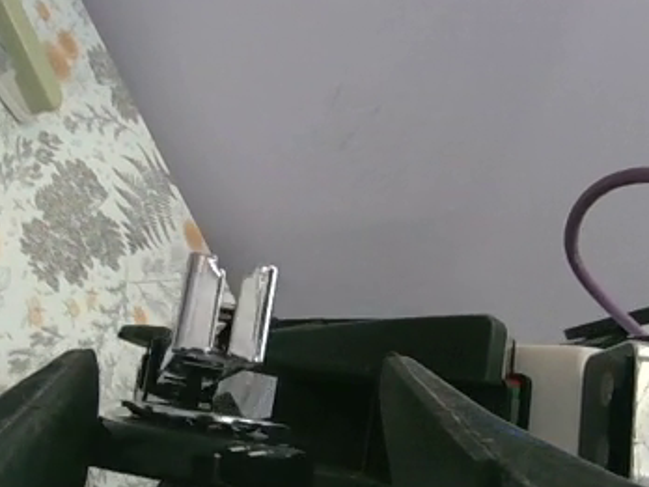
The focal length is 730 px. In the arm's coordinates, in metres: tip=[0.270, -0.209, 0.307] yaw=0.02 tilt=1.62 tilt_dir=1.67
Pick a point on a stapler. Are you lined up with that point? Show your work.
Stapler: pixel (224, 456)
Going straight down, the gripper lands: left of the image
Error right in the image ≈ 0.008 m
Error up in the image ≈ -0.014 m
Image right, in the arm's axes = (cos(yaw), sin(yaw)) = (cos(0.02), sin(0.02)) = (1.000, 0.020)
Image up, in the arm's axes = (-sin(yaw), cos(yaw)) = (-0.020, 1.000)
Move = error right × image right + error up × image up = 0.008 × (1.000, 0.020) + (-0.014) × (-0.020, 1.000) = (0.008, -0.014) m
Goal = tip + move = (0.270, -0.209) + (0.008, -0.014) = (0.278, -0.223) m
Length of the move = √(0.008² + (-0.014)²) = 0.016 m
Lined up (within 0.02 m)? 0.016 < 0.02, so yes
